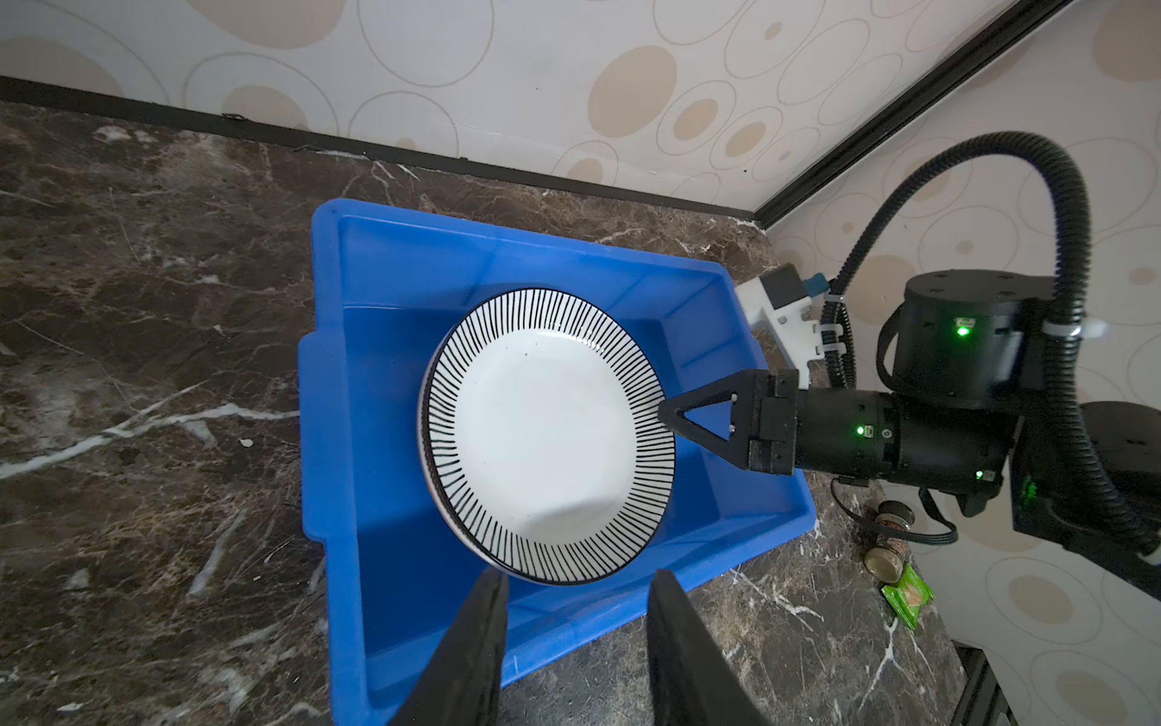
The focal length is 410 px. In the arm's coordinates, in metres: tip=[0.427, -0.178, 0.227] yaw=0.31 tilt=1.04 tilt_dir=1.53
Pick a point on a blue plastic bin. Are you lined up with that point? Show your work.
Blue plastic bin: pixel (405, 268)
Going straight down, the gripper lands at: (401, 597)
Offset right in the image ≈ -0.040 m
Offset up in the image ≈ 0.187 m
Image right, in the arm's axes = (cos(yaw), sin(yaw)) = (cos(0.31), sin(0.31)) = (0.952, 0.305)
Image up, in the arm's axes = (-sin(yaw), cos(yaw)) = (-0.305, 0.952)
Move = offset right · image right + offset up · image up = -0.040 · (0.952, 0.305) + 0.187 · (-0.305, 0.952) = (-0.095, 0.166) m
Goal = tip + move = (0.427, -0.178) + (-0.095, 0.166) = (0.332, -0.012) m
Distance to move = √((-0.095)² + 0.166²) = 0.191 m
Lined up (within 0.02 m)? 0.191 ≥ 0.02, so no
